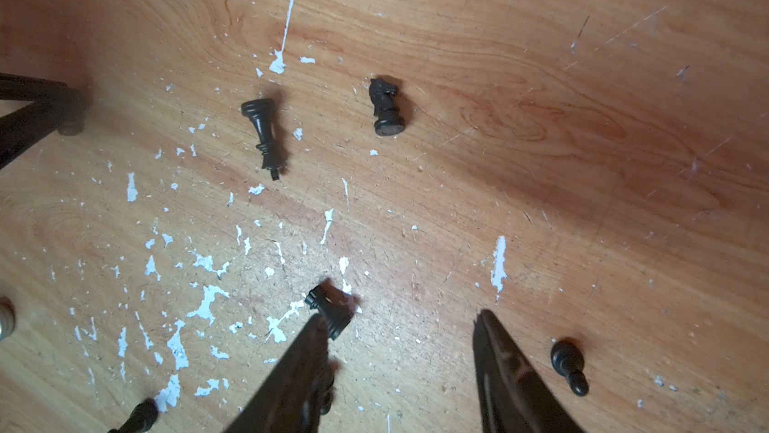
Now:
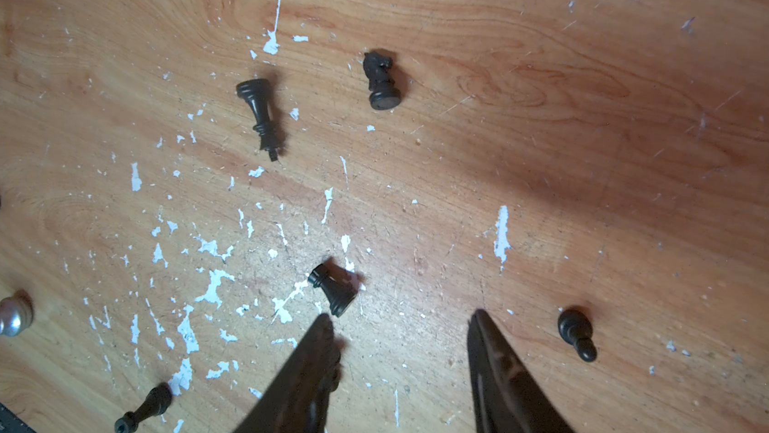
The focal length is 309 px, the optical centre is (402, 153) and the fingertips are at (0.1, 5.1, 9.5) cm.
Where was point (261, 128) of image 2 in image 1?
[264, 148]
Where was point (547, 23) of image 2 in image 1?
[550, 61]
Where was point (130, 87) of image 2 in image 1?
[130, 96]
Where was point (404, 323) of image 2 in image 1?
[399, 348]
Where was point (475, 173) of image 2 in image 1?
[475, 202]
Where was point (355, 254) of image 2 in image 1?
[352, 277]
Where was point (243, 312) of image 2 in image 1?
[236, 330]
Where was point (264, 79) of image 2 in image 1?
[269, 98]
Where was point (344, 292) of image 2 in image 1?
[341, 314]
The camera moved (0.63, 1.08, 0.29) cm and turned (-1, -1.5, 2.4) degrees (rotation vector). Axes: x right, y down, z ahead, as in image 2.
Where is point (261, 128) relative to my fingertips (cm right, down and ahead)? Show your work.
Match in image 1: (264, 148)
Lens distortion: small, but non-square pixels can throw off triangulation
Depth ≈ 18.6 cm
Right of the camera = (x - centre x) * depth / focal length = (261 - 402) * 18.6 / 309 = -8.5 cm
Down from the camera = (y - centre y) * depth / focal length = (128 - 153) * 18.6 / 309 = -1.5 cm
Offset = (right, down, depth) - fingertips = (-8.5, -1.5, 18.6) - (0.1, 5.1, 9.5) = (-8.6, -6.6, 9.1) cm
Between the fingers? no
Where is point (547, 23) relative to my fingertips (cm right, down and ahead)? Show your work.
Match in image 1: (550, 61)
Lens distortion: small
Without the rotation = (550, 61) rotated by (1, 1.5, -2.4) degrees = (557, 47)
Disparity in y = 47 - 23 = 24 px
Pixels from centre = 47 - 153 = -106 px
Depth = (focal length * move down - pixels from centre * move ahead) / disparity = (309 * 1.08 - (-106) * 0.29) / 24 = (333.72 - (-30.74)) / 24 = 364.46 / 24 = 15.2 cm
Right of the camera ≈ 7.2 cm
Down from the camera ≈ -6.0 cm
Offset = (right, down, depth) - fingertips = (7.2, -6.0, 15.2) - (0.1, 5.1, 9.5) = (7.1, -11.1, 5.7) cm
Between the fingers? no
